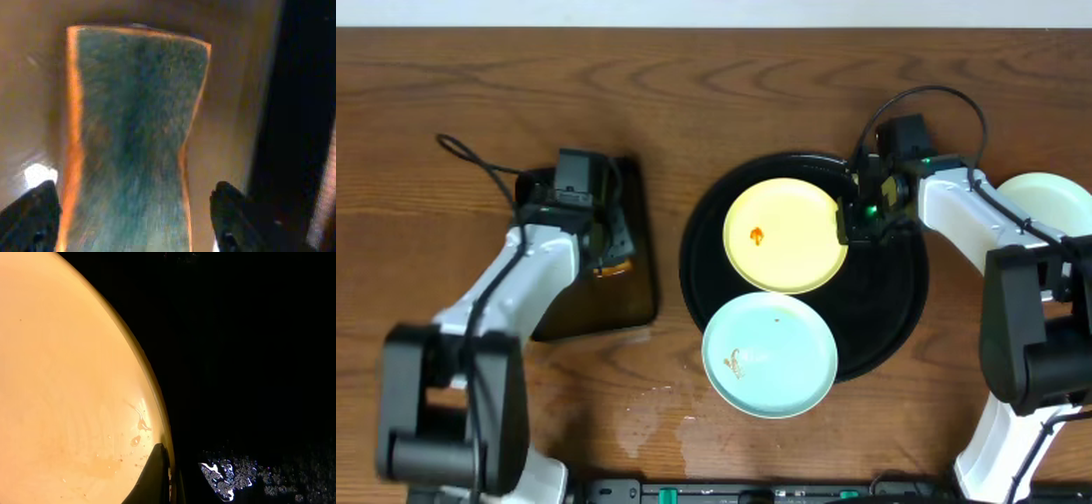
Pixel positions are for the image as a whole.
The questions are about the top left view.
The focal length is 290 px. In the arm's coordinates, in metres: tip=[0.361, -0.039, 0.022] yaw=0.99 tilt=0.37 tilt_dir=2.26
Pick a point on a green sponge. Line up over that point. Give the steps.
Green sponge: at (133, 138)
Going straight down, the gripper lands at: (131, 190)
Error right in the picture ≈ 0.001 m
Error up in the picture ≈ 0.019 m
Picture right, in the arm's axes = (cos(yaw), sin(yaw)) = (cos(0.99), sin(0.99)) = (0.549, 0.836)
Picture up, in the arm's axes = (-sin(yaw), cos(yaw)) = (-0.836, 0.549)
Move = error right · picture right + error up · picture up = 0.001 · (0.549, 0.836) + 0.019 · (-0.836, 0.549) = (-0.015, 0.011) m
Goal = tip + move = (0.361, -0.039) + (-0.015, 0.011) = (0.346, -0.028) m
Distance to move = √((-0.015)² + 0.011²) = 0.019 m
Lined up before moving (within 0.02 m)? 0.019 < 0.02, so yes
